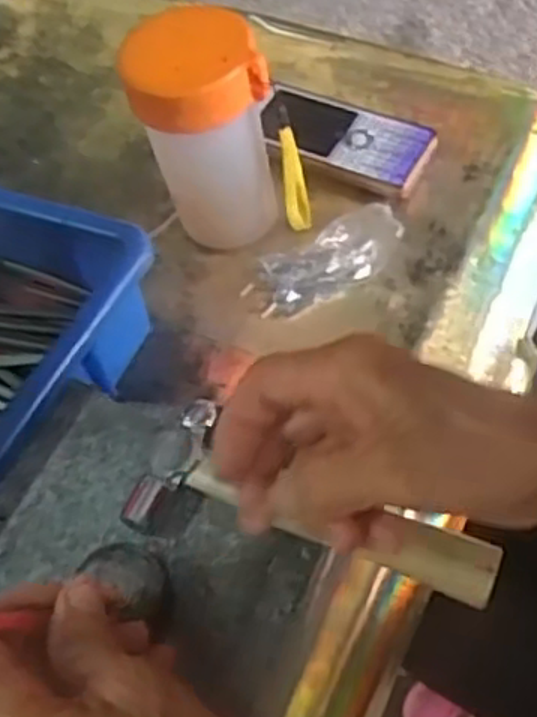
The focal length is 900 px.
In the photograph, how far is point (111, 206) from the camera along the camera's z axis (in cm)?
58.7

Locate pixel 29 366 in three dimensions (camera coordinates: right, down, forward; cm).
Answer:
(-12.3, 0.3, 47.1)

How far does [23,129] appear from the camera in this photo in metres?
0.634

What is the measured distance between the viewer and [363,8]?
59.02 inches

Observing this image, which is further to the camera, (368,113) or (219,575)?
(368,113)

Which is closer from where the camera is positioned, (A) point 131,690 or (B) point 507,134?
(A) point 131,690

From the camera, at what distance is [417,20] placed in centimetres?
146.7

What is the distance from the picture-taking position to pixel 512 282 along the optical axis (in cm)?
51.8

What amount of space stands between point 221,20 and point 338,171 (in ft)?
0.422

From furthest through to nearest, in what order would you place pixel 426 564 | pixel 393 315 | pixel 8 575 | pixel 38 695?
pixel 393 315, pixel 8 575, pixel 426 564, pixel 38 695

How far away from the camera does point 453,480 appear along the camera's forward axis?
0.269m

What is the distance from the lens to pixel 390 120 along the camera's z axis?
562mm

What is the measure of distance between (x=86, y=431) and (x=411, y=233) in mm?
231

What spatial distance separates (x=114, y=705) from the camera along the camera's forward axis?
0.891 ft

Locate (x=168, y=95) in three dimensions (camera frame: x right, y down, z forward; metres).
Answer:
(-0.048, -0.128, 0.432)

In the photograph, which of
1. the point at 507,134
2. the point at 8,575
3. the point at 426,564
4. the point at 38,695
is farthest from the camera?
the point at 507,134

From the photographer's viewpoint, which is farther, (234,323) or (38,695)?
(234,323)

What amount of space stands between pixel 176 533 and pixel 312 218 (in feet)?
0.748

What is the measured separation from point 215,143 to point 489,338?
0.620ft

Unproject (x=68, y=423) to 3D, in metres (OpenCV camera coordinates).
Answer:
(-0.092, 0.030, 0.425)

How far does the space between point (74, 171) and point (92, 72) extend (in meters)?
0.098

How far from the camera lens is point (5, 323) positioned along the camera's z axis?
1.594ft

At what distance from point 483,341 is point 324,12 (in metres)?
1.183
